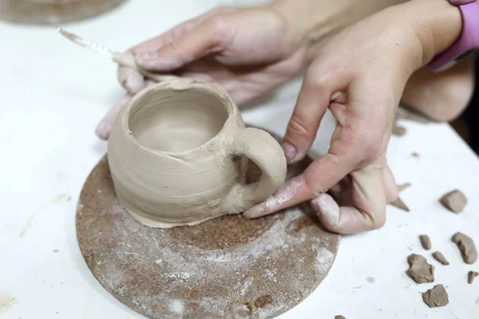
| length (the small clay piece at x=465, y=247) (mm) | 24 |
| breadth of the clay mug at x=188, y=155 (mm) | 118 |
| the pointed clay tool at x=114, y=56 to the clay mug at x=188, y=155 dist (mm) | 123 |
